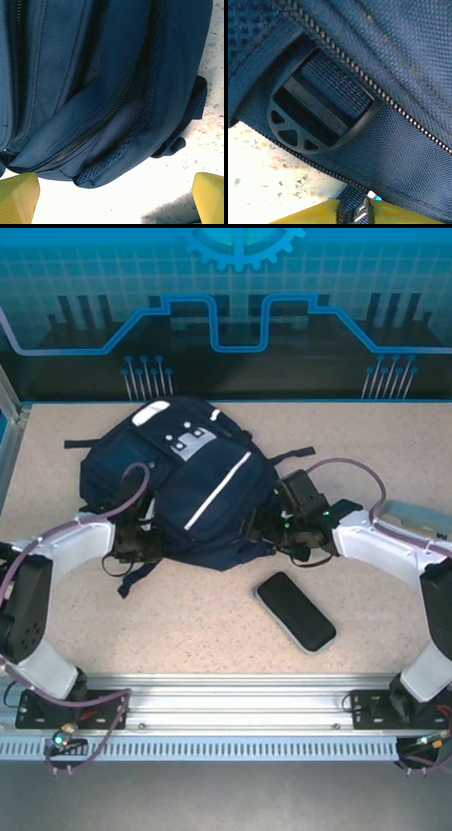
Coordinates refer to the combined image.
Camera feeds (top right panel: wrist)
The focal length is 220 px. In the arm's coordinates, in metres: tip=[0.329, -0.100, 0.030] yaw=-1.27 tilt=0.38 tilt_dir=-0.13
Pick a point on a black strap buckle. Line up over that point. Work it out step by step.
Black strap buckle: pixel (319, 113)
Spot straight below the gripper: (350, 198)
Offset right in the picture: about -0.015 m
Offset up in the picture: about 0.043 m
Picture right, in the arm's axes = (cos(yaw), sin(yaw)) = (cos(-1.27), sin(-1.27)) = (0.296, -0.955)
Picture up, in the arm's axes = (-sin(yaw), cos(yaw)) = (0.955, 0.296)
Move = offset right * picture right + offset up * picture up = -0.015 * (0.296, -0.955) + 0.043 * (0.955, 0.296) = (0.037, 0.027) m
Goal = tip + move = (0.329, -0.100) + (0.037, 0.027) = (0.366, -0.073) m
Distance to move = sqrt(0.037^2 + 0.027^2) = 0.046 m
Already lined up (within 0.02 m)? 0.046 >= 0.02, so no
